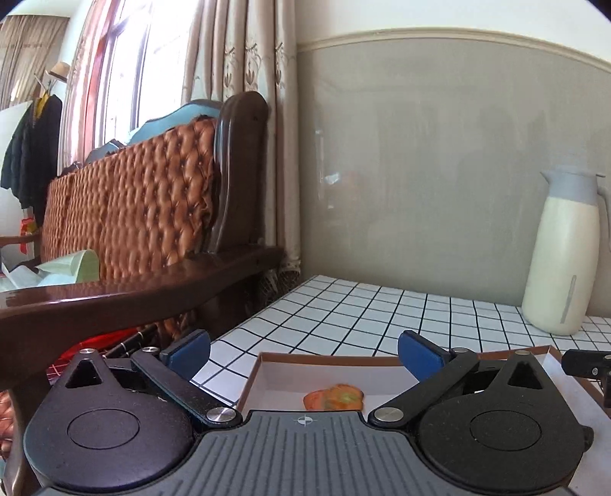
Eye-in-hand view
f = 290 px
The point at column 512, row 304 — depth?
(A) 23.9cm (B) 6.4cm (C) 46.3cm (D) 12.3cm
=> (C) 46.3cm
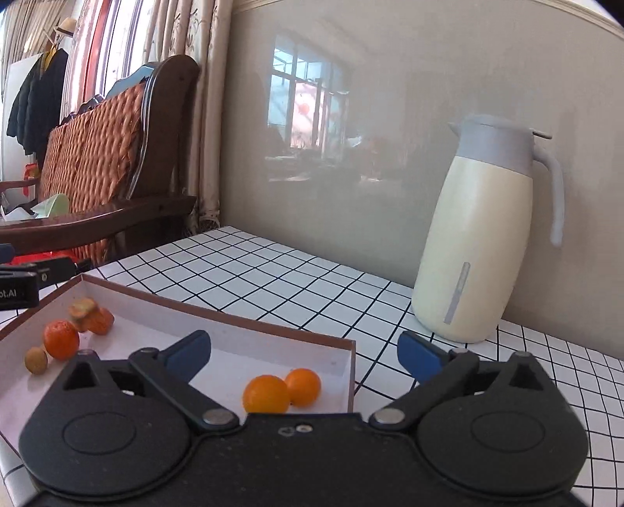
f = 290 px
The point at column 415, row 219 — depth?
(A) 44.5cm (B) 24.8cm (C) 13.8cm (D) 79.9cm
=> (A) 44.5cm
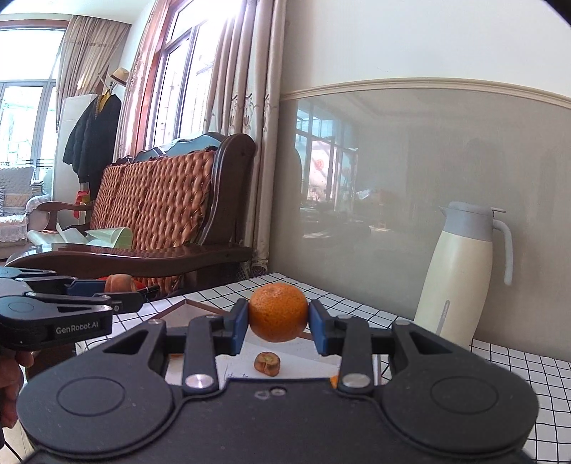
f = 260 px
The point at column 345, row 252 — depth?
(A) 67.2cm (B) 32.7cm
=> (A) 67.2cm
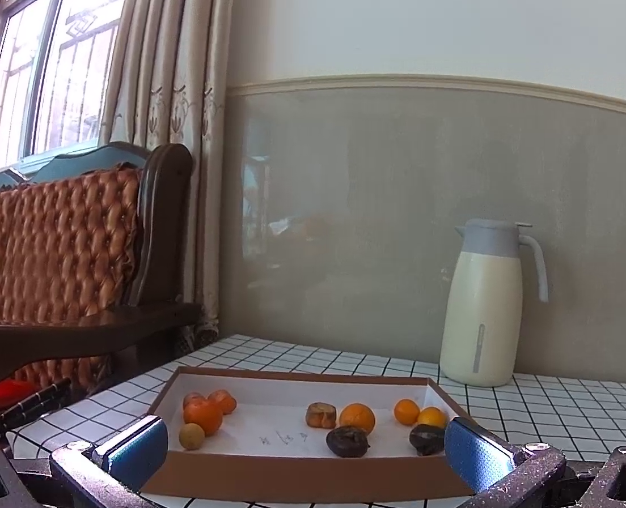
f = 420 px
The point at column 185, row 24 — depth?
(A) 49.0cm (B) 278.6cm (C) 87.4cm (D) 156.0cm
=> (C) 87.4cm
